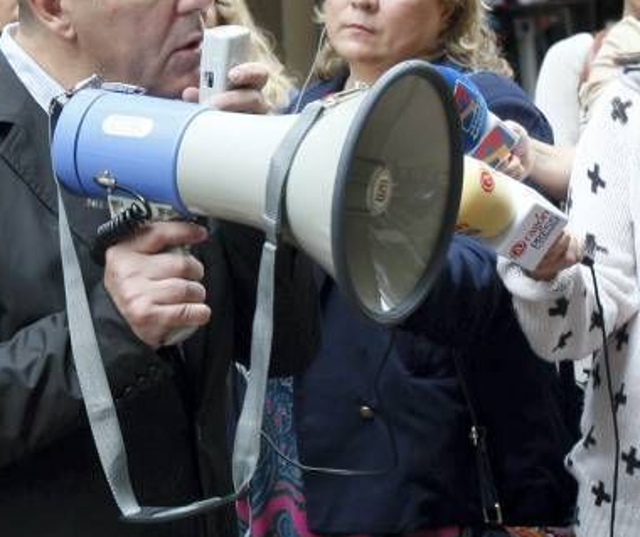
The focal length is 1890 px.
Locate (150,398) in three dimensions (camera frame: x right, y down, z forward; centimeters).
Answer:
(-22, 17, 248)

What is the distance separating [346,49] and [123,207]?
5.09ft

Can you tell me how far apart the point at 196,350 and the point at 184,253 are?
32 cm

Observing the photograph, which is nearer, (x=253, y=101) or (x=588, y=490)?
(x=253, y=101)

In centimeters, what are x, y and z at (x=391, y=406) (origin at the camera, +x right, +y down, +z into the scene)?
(13, 26, 354)

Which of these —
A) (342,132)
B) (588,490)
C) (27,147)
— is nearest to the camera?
(342,132)

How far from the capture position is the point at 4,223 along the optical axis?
2.41 meters

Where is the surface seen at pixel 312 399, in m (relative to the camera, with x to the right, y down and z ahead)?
(-0.01, 0.25, 3.60)

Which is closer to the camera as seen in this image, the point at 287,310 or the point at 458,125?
the point at 458,125

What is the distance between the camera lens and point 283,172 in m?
2.06

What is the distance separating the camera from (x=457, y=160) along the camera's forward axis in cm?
224

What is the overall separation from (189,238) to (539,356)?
111 cm

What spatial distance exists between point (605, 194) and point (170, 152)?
1.25 metres

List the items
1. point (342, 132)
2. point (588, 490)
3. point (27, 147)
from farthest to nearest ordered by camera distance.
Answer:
point (588, 490) → point (27, 147) → point (342, 132)

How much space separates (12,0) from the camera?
4.39 metres

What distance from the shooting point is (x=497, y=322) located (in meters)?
3.47

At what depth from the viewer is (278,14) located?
417 inches

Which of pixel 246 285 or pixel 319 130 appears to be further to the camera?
pixel 246 285

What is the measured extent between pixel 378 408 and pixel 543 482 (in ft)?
1.10

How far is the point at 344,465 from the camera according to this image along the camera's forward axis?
3.57m

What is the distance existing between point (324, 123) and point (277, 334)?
68cm

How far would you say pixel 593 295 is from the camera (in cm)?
311

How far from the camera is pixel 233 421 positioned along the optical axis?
311 centimetres
